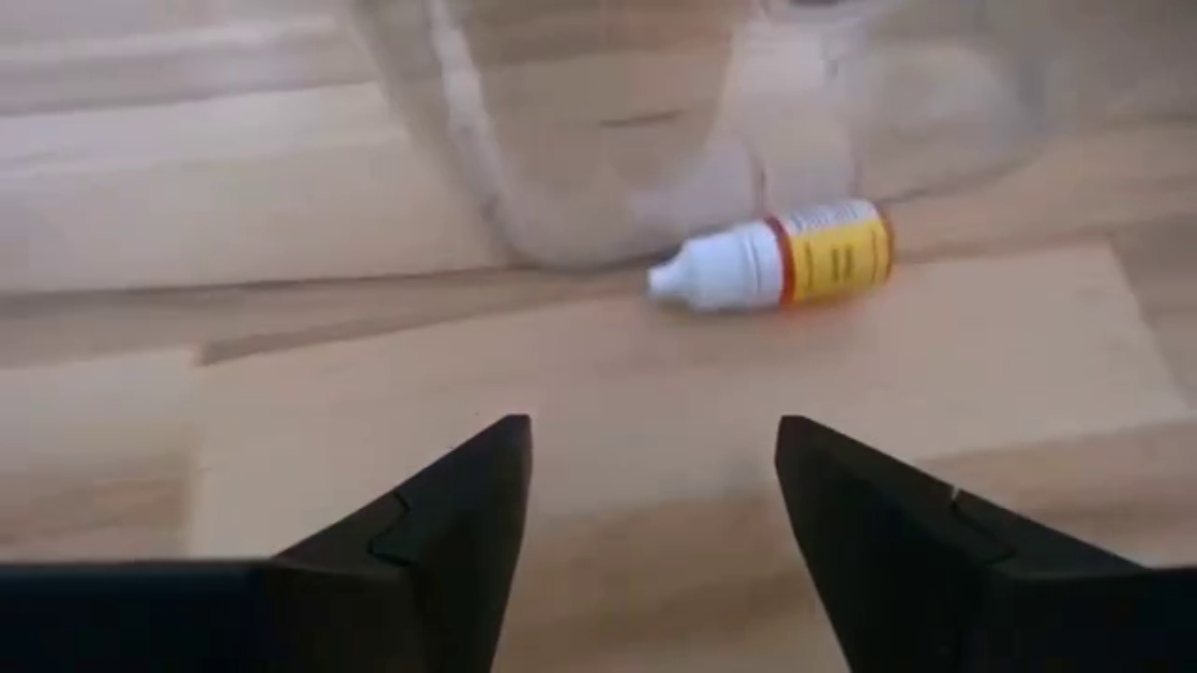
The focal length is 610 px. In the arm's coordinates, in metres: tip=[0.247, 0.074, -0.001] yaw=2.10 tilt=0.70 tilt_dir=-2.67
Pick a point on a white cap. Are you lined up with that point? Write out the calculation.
White cap: pixel (777, 262)
Going straight down, the gripper lands at: (649, 460)
Error right in the image ≈ 0.024 m
Error up in the image ≈ 0.035 m
Image right, in the arm's axes = (cos(yaw), sin(yaw)) = (cos(2.10), sin(2.10)) = (-0.505, 0.863)
Image up, in the arm's axes = (-sin(yaw), cos(yaw)) = (-0.863, -0.505)
Move = error right × image right + error up × image up = 0.024 × (-0.505, 0.863) + 0.035 × (-0.863, -0.505) = (-0.042, 0.003) m
Goal = tip + move = (0.247, 0.074) + (-0.042, 0.003) = (0.205, 0.077) m
Distance to move = √((-0.042)² + 0.003²) = 0.042 m
Lined up (within 0.02 m)? 0.042 ≥ 0.02, so no
